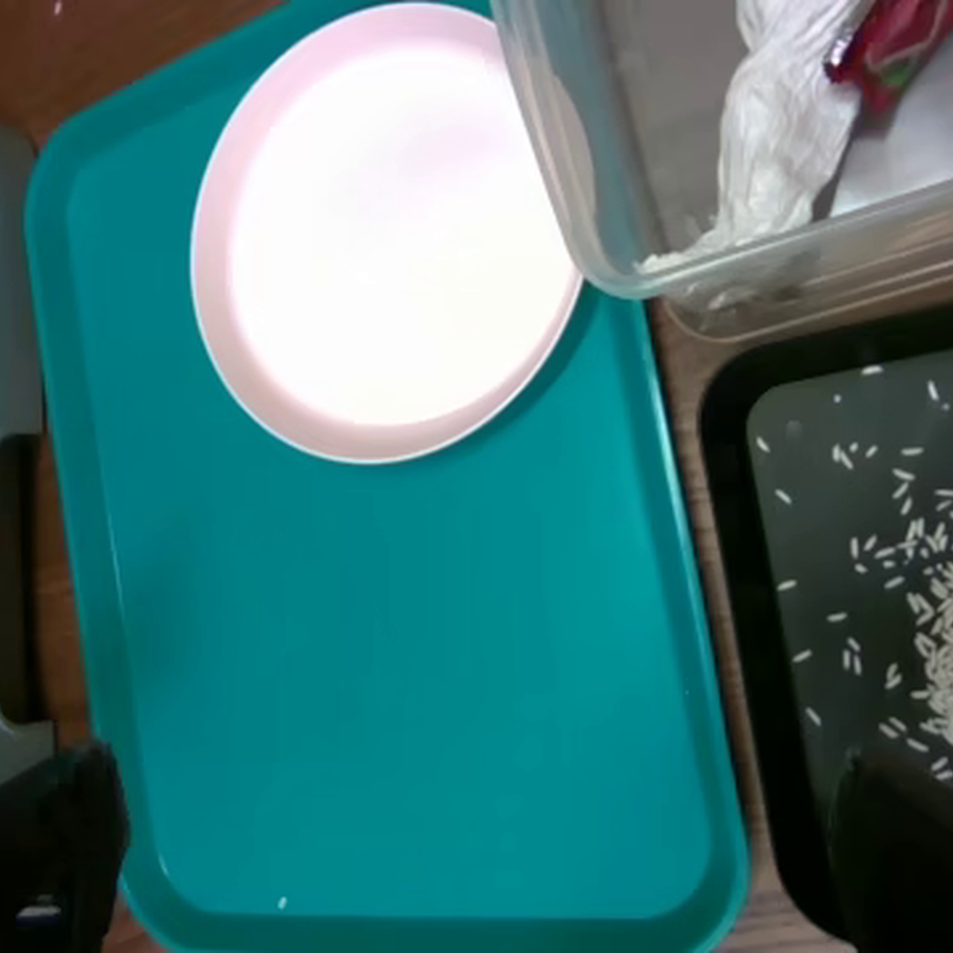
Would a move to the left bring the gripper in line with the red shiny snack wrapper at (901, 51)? Nope.
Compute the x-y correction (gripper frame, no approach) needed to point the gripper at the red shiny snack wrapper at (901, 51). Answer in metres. 0.130 m right and 0.080 m up.
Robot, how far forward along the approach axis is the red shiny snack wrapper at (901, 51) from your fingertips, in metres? About 0.222 m.
